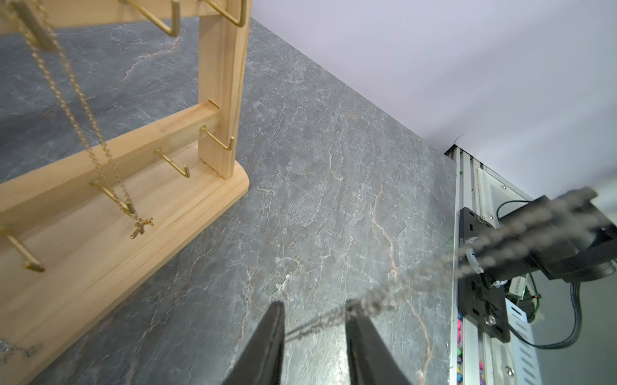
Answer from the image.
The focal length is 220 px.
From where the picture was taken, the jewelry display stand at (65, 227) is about 17.6 centimeters away.
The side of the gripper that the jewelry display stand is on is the left.
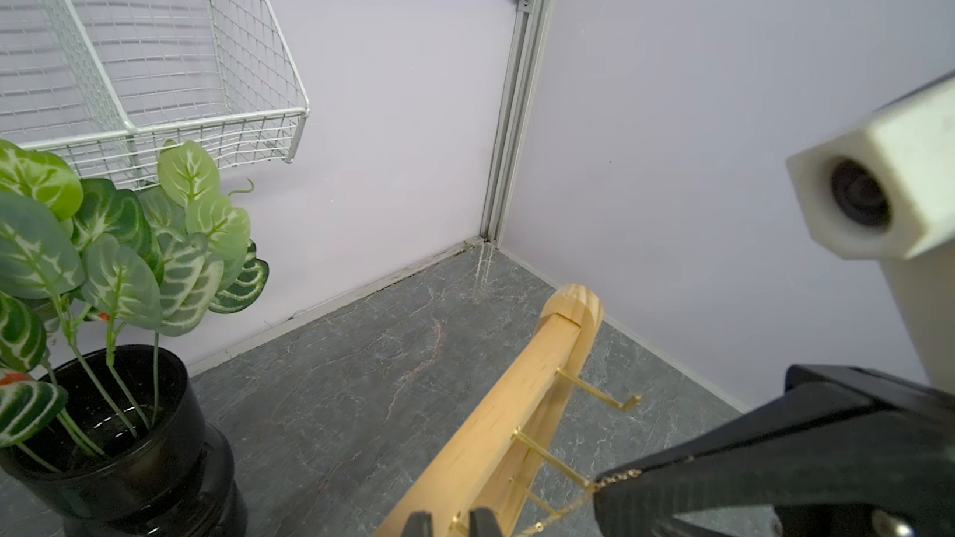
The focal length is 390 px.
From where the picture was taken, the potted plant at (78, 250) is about 21.5 centimeters away.
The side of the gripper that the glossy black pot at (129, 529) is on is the left.
